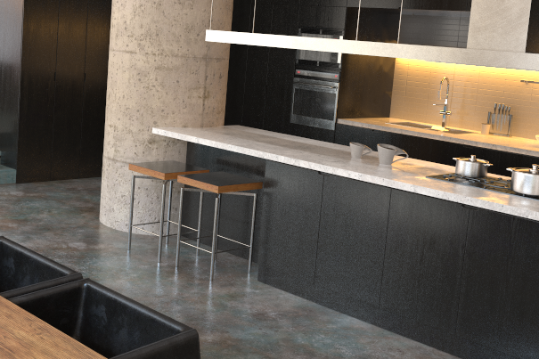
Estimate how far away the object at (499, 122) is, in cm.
828.4
